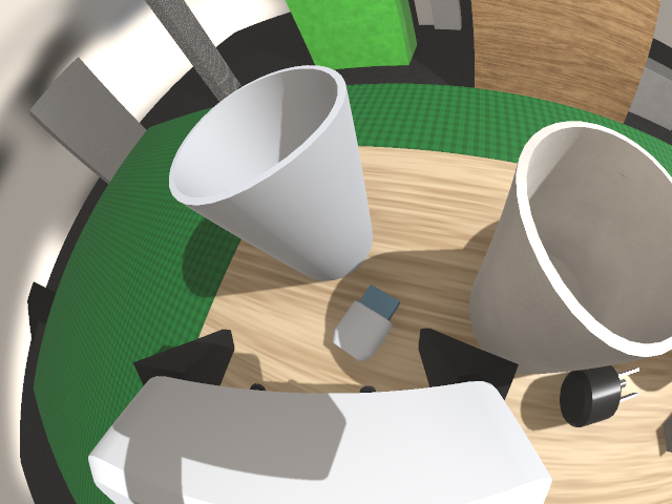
Determine the distance from the plug at (365,323) to the cup at (297,191).
=> 81mm.
Estimate the distance from the camera to the cup at (297,191).
=> 84mm.
For this image, determine the depth of the mug at (584,252).
=> 99mm.
What's the z-distance of the plug at (365,323) from the camera?
=> 135mm.
